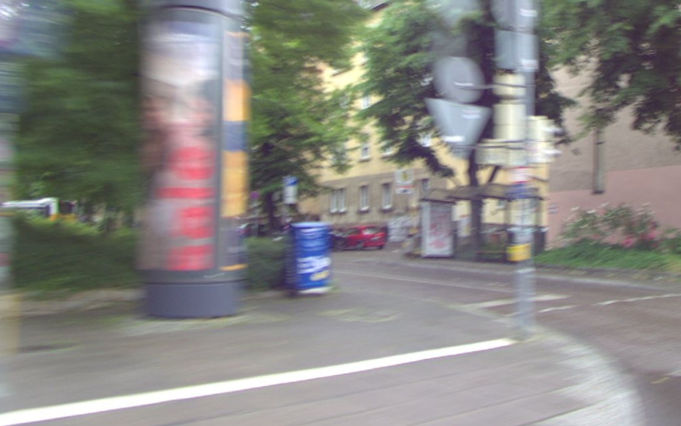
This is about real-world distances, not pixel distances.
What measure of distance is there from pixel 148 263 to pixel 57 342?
190cm

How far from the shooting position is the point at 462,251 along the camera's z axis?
85.9ft

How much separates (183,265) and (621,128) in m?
24.6

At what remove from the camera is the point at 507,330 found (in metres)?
9.05

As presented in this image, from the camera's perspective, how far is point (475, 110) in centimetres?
865

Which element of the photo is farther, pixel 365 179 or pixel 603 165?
pixel 365 179

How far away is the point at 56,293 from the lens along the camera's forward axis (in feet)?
37.2

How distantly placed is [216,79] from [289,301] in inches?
161

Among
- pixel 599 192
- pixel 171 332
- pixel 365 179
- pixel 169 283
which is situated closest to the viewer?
pixel 171 332

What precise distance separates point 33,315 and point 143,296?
1.98 meters

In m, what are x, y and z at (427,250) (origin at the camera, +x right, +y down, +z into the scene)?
(3.38, 1.38, 25.35)

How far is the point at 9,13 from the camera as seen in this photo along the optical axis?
7.39ft

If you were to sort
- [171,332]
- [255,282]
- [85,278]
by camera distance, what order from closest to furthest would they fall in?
[171,332], [85,278], [255,282]

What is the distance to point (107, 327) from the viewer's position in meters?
9.47

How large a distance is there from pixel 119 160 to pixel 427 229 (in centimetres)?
1504

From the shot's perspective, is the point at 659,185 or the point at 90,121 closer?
the point at 90,121

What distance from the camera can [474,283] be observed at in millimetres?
16257

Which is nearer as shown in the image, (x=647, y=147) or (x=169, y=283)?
(x=169, y=283)

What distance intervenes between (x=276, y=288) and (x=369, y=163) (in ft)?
108

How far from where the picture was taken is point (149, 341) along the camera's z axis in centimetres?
832

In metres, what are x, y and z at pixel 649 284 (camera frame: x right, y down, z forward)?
(7.55, 1.68, 15.42)

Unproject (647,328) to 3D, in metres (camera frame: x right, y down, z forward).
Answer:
(4.44, 1.61, 9.11)

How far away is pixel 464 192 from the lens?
24.4 metres
